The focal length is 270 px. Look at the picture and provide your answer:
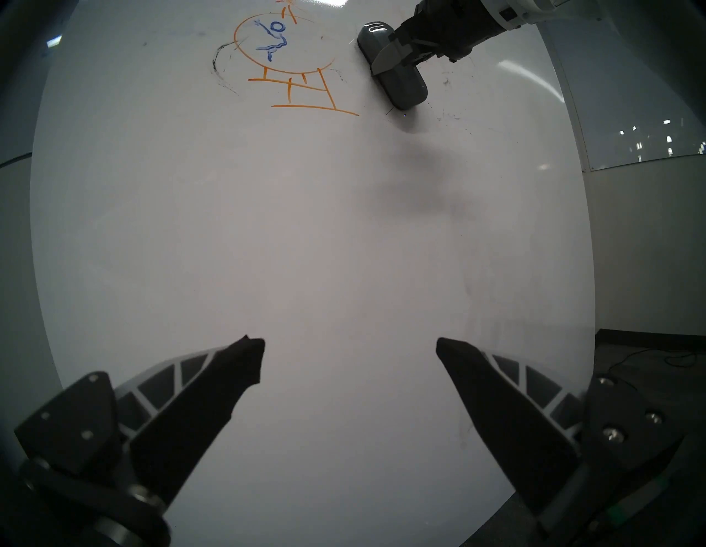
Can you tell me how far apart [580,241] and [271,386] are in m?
0.875

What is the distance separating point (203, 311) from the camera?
22.7 cm

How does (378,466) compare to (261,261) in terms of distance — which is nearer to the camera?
(261,261)

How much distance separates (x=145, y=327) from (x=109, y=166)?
0.141 metres

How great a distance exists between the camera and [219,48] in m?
0.234

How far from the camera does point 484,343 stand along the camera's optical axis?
426 millimetres

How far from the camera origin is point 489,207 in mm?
446

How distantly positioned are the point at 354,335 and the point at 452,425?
23.1cm

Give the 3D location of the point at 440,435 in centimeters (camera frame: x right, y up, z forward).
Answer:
(13.0, -23.8, 36.6)

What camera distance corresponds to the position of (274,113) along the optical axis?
26.5 cm

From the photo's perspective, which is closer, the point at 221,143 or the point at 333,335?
the point at 221,143

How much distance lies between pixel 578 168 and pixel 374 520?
1.012 metres

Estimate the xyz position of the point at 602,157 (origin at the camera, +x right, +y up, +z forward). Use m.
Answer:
(1.672, 0.758, 1.457)

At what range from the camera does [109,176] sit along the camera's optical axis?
19.0 cm

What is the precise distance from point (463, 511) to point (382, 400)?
1.059 ft

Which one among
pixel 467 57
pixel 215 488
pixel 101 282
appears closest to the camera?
pixel 101 282

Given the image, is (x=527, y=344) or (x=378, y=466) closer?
(x=378, y=466)

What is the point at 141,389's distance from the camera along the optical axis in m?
0.064

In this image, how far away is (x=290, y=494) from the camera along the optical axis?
253mm

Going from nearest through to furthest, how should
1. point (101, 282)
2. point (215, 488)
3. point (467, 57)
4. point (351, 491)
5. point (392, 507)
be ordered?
point (101, 282) < point (215, 488) < point (351, 491) < point (392, 507) < point (467, 57)

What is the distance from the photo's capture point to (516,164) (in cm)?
50.2

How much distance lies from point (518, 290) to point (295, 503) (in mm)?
491

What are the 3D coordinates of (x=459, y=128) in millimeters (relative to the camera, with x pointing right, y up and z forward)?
(178, 235, 415)
